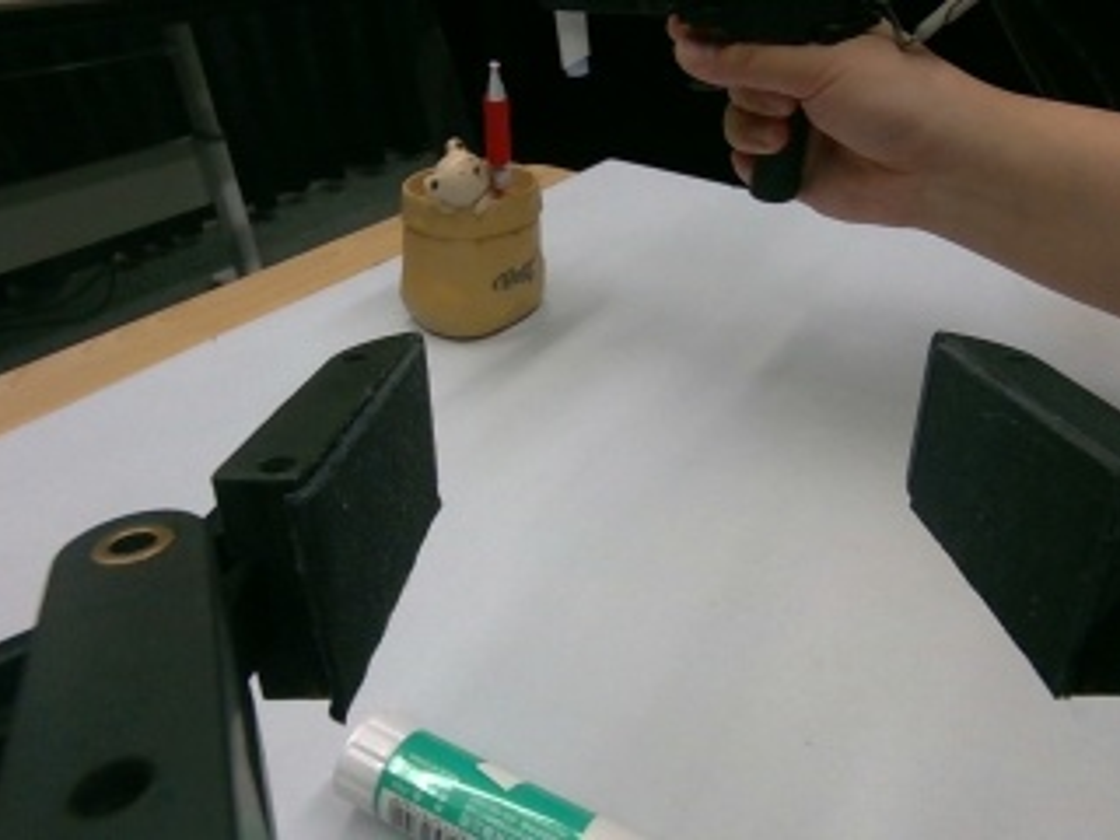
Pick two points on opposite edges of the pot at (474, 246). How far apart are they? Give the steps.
Physical size ≈ 7.4 cm
Edges: (404, 253), (540, 253)
Apparent size = 540 - 404 = 136 px
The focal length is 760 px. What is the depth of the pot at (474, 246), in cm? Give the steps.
Depth = focal length × physical size / apparent size = 760 × 7.4 / 136 = 41.4 cm
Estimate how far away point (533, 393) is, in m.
0.39
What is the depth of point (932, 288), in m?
0.48
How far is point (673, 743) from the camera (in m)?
0.23
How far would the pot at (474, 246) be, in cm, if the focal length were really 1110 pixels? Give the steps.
Depth = focal length × physical size / apparent size = 1110 × 7.4 / 136 = 60.4 cm
